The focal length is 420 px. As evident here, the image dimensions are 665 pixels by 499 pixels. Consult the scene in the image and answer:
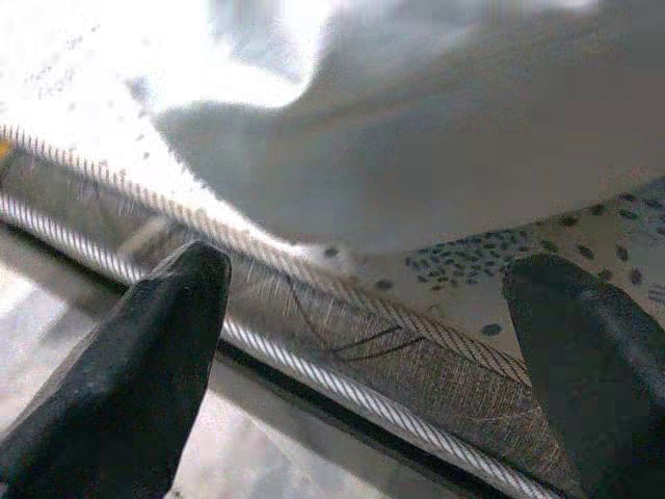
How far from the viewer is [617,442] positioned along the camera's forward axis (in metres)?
0.064

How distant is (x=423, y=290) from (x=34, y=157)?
0.256 metres

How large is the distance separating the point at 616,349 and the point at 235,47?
89 mm

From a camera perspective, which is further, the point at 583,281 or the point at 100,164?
the point at 100,164

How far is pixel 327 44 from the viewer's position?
2.98 inches

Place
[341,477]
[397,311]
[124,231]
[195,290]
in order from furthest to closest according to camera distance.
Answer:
[341,477], [124,231], [397,311], [195,290]

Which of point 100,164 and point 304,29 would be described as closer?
point 304,29

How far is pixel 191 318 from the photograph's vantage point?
0.074 metres

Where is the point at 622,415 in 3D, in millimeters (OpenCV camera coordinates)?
(43, 25, 62)

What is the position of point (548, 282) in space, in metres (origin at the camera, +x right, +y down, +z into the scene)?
(0.043, 0.008, 0.084)

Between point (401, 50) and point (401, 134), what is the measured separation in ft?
0.056

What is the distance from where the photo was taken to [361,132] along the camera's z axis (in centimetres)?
8.7

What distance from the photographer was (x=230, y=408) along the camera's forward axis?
598 millimetres

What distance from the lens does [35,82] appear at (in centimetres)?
30.4

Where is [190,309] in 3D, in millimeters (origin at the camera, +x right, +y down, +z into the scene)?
(-24, 11, 73)

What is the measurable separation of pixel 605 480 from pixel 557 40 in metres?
0.077

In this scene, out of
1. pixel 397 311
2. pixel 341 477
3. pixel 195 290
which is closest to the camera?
pixel 195 290

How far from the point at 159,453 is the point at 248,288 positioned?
0.497 ft

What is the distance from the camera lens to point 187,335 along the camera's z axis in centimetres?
7.2

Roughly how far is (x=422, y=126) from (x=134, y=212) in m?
0.202

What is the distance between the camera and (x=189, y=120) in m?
0.096

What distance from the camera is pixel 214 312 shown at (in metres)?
0.086

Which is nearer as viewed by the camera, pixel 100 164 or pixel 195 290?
pixel 195 290
